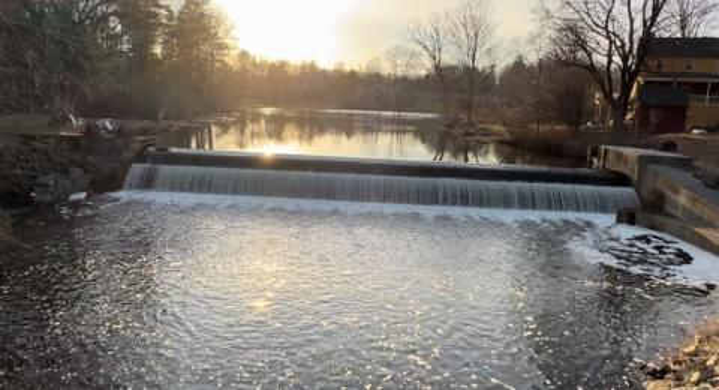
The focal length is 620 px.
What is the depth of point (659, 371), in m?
7.430
